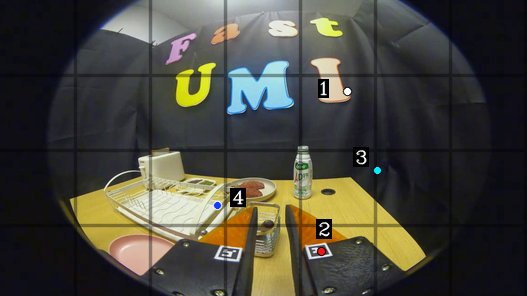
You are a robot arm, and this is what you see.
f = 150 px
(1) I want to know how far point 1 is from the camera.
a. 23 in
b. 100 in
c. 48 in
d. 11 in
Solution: a. 23 in
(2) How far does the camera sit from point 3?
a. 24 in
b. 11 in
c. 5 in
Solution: a. 24 in
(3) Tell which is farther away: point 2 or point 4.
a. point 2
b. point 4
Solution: b. point 4
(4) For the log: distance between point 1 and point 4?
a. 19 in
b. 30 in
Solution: b. 30 in
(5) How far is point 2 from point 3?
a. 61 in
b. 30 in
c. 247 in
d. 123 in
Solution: b. 30 in
